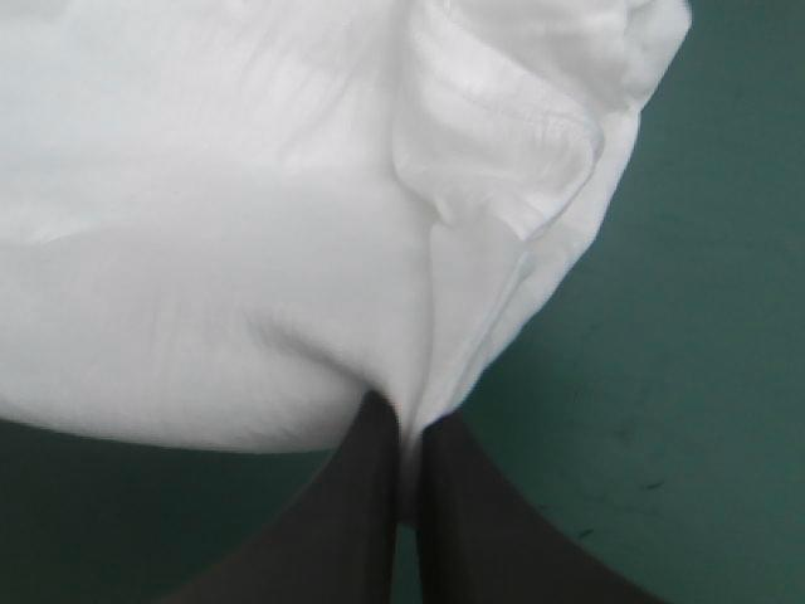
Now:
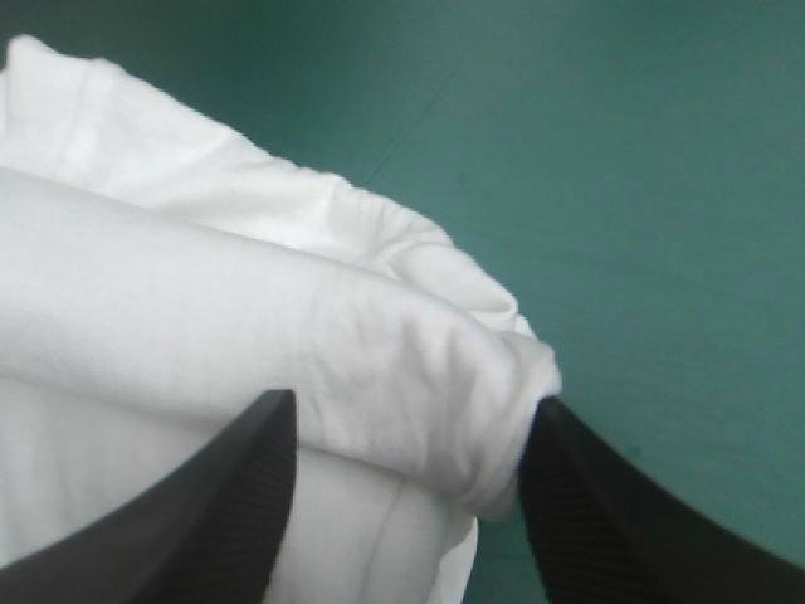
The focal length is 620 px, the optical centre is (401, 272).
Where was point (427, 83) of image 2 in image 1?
out of view
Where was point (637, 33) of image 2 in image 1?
out of view
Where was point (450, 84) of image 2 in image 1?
out of view
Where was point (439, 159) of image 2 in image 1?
out of view
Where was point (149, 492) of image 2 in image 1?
on the gripper
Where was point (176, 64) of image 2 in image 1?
out of view
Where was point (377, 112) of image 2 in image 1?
out of view
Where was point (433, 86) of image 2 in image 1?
out of view
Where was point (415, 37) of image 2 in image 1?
out of view
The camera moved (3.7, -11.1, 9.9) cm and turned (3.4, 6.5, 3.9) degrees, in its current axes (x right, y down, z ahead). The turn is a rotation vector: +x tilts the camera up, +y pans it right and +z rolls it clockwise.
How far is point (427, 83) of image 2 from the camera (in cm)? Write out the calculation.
Same point in image 1: out of view, so can't triangulate
Depth: about 18.0 cm
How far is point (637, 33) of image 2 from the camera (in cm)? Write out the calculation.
Same point in image 1: out of view, so can't triangulate
Depth: about 18.2 cm
